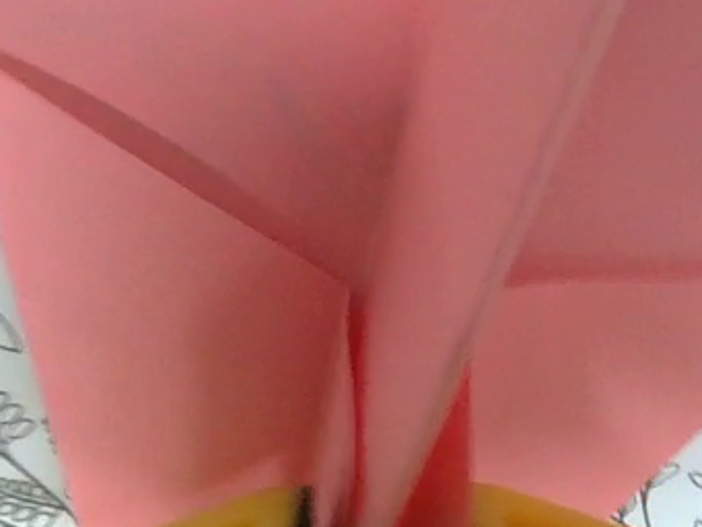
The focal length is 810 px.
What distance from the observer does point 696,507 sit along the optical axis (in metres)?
0.137

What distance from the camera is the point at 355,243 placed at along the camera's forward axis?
10.5cm

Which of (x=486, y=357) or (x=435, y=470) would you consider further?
(x=486, y=357)

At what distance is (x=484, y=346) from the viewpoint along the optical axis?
115 mm

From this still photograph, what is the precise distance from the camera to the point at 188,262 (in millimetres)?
98

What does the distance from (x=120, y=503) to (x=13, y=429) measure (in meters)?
0.017

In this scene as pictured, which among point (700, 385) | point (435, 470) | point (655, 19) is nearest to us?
point (435, 470)

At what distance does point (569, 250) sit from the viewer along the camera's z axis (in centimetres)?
11.4

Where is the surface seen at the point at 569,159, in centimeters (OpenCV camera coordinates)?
(3.0, -1.5, 11.1)

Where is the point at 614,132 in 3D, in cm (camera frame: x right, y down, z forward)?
(3.7, -1.8, 11.1)

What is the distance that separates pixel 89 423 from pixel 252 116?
0.043m

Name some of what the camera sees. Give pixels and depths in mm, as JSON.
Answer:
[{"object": "paper plane", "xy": [466, 93], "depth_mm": 93}]

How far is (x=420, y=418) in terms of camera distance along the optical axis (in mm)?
82

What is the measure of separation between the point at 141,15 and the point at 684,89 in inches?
2.97

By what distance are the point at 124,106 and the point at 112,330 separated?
0.088 ft

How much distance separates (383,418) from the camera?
0.089m

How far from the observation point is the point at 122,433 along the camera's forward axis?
10.2 cm

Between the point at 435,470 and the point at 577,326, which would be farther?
the point at 577,326
